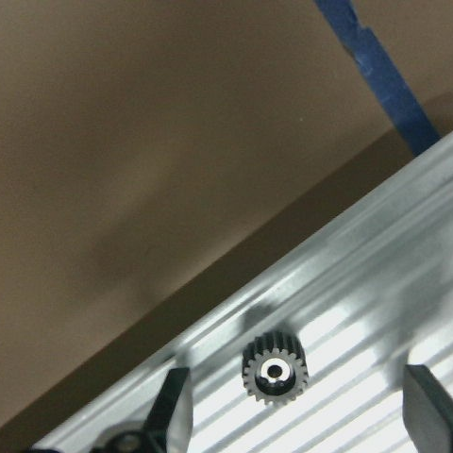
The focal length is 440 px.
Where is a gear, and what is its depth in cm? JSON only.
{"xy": [275, 368], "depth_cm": 14.2}
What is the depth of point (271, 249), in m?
0.147
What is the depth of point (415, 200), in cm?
14.2
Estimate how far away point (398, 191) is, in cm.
14.1
